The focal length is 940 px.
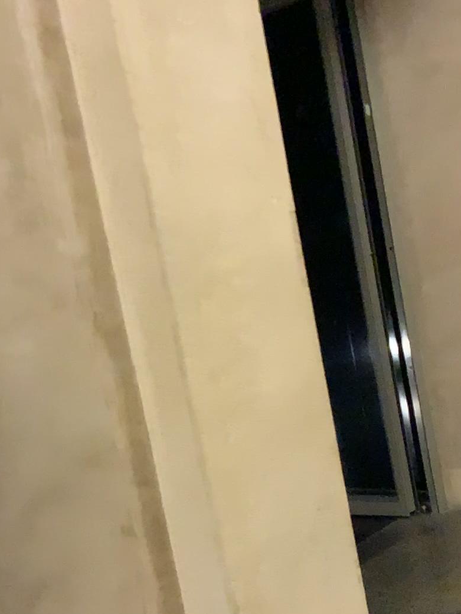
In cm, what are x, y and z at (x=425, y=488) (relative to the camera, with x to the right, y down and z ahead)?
(94, 88, 454)

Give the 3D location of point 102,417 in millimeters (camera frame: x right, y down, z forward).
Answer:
(-311, 268, 2265)

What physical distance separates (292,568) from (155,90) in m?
1.24

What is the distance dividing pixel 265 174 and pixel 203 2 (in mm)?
456

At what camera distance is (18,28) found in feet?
7.23

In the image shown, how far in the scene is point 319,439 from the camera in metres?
2.53

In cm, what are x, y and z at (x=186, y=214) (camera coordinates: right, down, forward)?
(-11, -22, 228)

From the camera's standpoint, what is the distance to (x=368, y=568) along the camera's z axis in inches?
157

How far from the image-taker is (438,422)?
14.6 feet

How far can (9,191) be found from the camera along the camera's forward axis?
2.28 m

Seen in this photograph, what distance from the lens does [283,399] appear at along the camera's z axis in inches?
96.7

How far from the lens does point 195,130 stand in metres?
2.33

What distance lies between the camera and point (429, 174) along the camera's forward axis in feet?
14.1

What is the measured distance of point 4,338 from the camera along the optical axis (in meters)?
2.34
